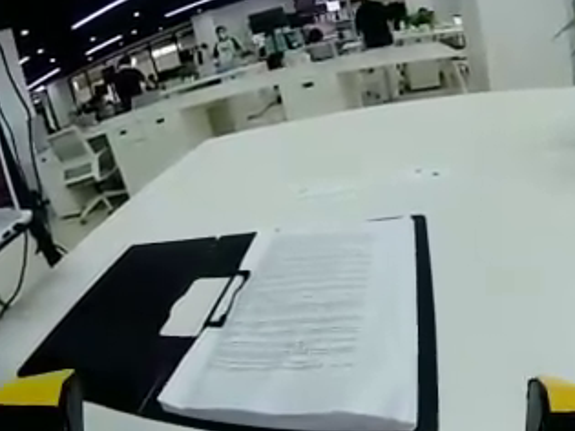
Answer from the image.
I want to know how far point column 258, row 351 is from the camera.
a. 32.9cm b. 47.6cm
a. 32.9cm
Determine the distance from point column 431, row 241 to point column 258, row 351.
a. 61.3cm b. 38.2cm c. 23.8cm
c. 23.8cm
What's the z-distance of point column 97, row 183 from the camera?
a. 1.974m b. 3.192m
b. 3.192m
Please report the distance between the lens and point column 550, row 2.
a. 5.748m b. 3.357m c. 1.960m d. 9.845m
c. 1.960m
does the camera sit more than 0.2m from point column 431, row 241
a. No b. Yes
b. Yes
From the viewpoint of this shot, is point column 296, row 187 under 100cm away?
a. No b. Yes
b. Yes
